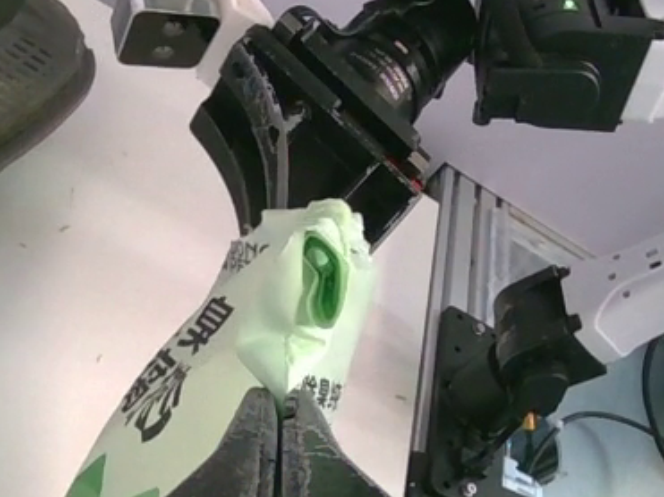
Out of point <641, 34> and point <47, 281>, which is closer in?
point <641, 34>
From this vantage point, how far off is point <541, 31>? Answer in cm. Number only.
37.6
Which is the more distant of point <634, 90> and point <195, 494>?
point <634, 90>
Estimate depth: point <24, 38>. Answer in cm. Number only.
55.3
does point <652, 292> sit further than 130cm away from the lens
no
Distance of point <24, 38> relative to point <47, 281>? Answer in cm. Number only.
17.7
